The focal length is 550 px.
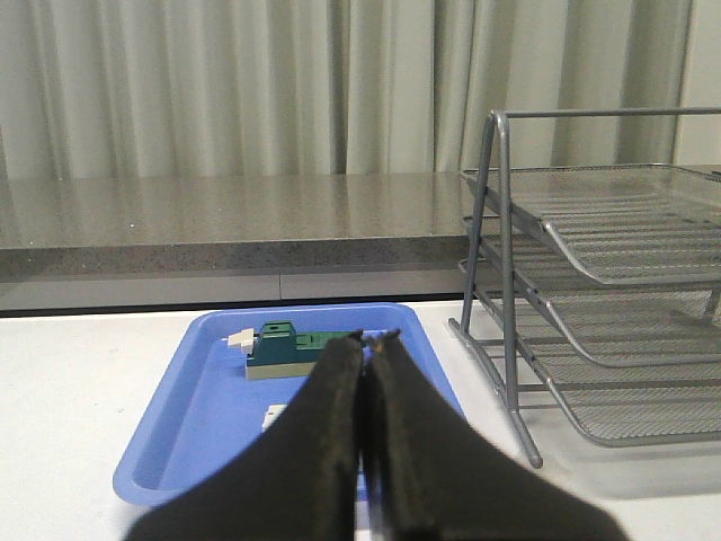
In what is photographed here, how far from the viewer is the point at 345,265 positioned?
2.458ft

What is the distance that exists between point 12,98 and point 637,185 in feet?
4.013

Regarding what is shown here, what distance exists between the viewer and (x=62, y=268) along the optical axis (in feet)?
2.363

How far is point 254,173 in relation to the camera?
4.208 feet

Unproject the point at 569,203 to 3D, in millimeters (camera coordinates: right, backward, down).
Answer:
(232, -619, -47)

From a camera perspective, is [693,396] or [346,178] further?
[346,178]

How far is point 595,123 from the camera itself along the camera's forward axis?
129.1cm

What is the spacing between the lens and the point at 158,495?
36.5 centimetres

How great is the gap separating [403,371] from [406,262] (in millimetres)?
656

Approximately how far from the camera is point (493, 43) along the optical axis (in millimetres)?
1211

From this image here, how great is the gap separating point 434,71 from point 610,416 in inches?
36.32

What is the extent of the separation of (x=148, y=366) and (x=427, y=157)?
849 mm

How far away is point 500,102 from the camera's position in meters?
1.266

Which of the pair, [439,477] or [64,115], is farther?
[64,115]

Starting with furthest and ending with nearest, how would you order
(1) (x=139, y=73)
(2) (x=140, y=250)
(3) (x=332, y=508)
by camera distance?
1. (1) (x=139, y=73)
2. (2) (x=140, y=250)
3. (3) (x=332, y=508)

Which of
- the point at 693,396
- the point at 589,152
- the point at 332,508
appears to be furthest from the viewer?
the point at 589,152

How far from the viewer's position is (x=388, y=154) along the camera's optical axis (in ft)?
4.169

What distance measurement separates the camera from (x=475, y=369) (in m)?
0.584

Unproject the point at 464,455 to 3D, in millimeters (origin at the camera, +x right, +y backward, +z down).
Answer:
(13, -72, 27)

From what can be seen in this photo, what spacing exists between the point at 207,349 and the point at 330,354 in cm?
54.4

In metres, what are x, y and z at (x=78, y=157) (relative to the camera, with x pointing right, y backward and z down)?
(-0.627, -1.233, -0.195)

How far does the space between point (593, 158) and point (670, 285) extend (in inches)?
39.96

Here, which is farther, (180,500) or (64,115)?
(64,115)
